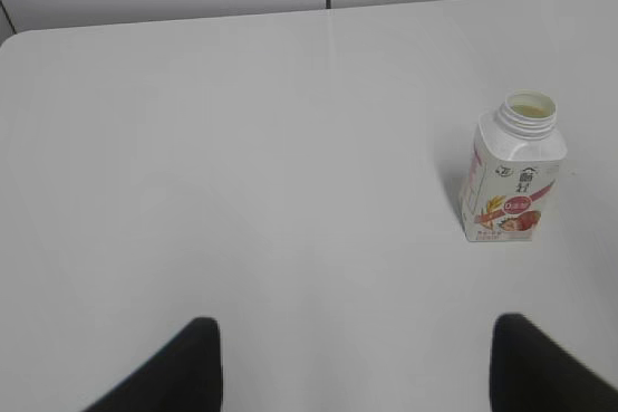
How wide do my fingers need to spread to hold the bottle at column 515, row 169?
6.0 centimeters.

